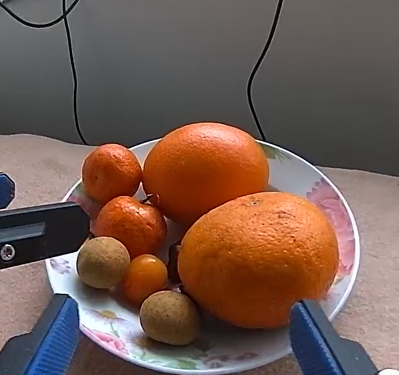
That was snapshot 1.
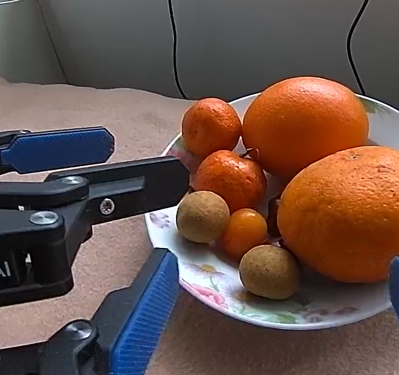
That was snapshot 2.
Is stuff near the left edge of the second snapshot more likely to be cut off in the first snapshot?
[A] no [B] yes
B
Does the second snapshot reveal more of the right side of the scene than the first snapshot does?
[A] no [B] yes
A
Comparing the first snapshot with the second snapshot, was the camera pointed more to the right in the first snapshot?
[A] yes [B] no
A
